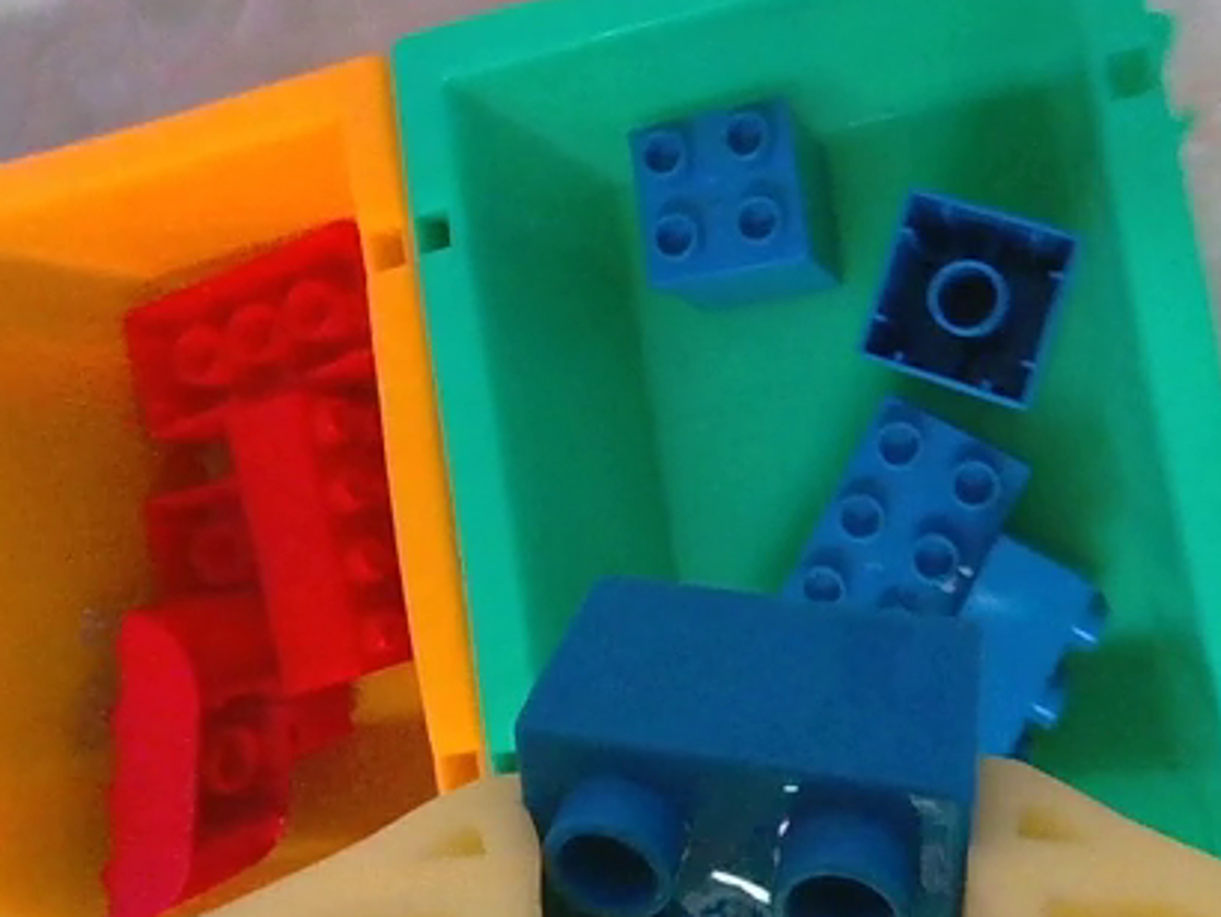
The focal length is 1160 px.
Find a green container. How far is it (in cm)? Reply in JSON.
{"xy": [966, 43], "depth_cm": 20.8}
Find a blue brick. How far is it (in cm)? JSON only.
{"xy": [748, 769], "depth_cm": 7.8}
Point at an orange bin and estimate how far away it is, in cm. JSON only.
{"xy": [7, 266], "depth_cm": 24.5}
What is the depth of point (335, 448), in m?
0.256
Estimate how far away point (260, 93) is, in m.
0.205
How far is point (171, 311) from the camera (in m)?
0.272
